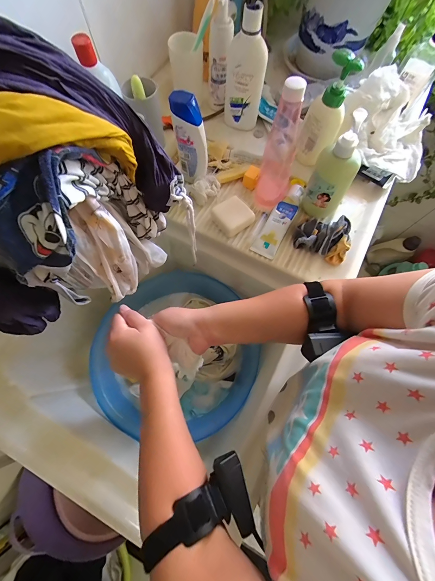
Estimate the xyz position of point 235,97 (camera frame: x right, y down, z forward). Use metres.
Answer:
(0.038, -0.398, 0.517)

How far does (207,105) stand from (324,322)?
580 millimetres

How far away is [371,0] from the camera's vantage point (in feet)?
1.64

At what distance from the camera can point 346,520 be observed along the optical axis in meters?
0.18

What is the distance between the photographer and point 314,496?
19.7 cm

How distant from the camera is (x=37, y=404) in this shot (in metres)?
0.44

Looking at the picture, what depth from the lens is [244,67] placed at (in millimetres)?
471

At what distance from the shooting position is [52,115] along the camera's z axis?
17.0 cm

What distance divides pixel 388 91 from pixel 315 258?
0.34 metres

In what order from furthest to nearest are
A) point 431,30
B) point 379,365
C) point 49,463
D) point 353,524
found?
point 431,30, point 49,463, point 379,365, point 353,524

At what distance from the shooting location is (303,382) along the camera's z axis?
1.006ft

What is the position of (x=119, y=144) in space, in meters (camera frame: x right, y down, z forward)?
(-0.086, -0.127, 0.218)

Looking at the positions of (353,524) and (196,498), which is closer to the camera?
(353,524)

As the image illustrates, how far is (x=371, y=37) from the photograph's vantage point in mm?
680

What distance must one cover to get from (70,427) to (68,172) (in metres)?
0.43

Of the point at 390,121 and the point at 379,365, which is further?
the point at 390,121

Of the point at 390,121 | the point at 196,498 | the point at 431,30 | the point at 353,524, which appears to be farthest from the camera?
the point at 431,30

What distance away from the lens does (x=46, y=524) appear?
768mm

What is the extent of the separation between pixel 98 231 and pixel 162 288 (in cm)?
39.7

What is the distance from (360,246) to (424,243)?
123.4 centimetres

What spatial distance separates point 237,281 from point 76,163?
42.1cm

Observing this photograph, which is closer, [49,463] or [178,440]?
[178,440]

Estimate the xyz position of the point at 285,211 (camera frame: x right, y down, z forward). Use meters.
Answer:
(0.137, -0.159, 0.502)
